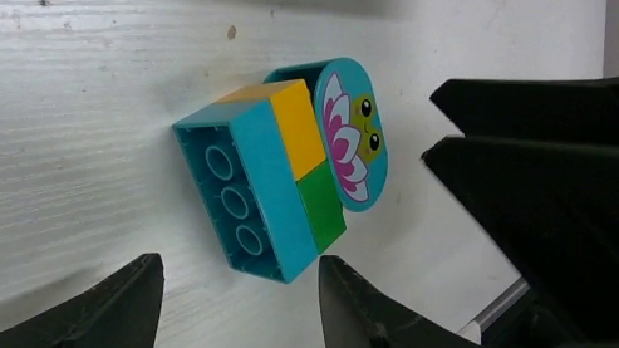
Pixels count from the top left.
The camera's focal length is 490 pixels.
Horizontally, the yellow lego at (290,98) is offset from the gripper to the right.
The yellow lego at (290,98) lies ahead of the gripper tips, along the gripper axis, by 0.056 m.
